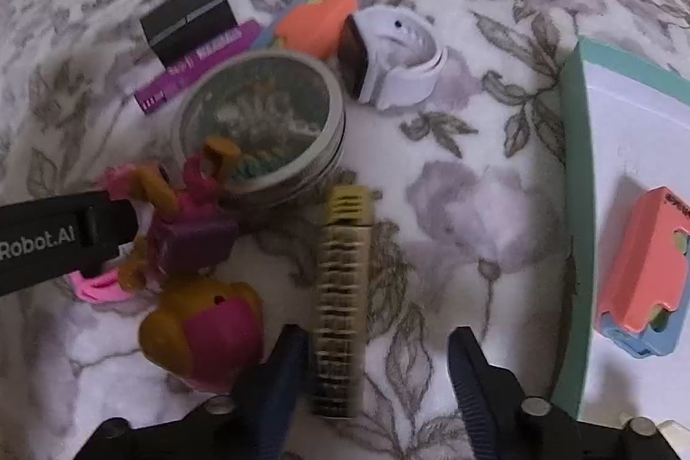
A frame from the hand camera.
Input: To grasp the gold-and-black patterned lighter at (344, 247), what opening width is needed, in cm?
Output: 1.6 centimetres
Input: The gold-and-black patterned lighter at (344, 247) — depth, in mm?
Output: 126 millimetres
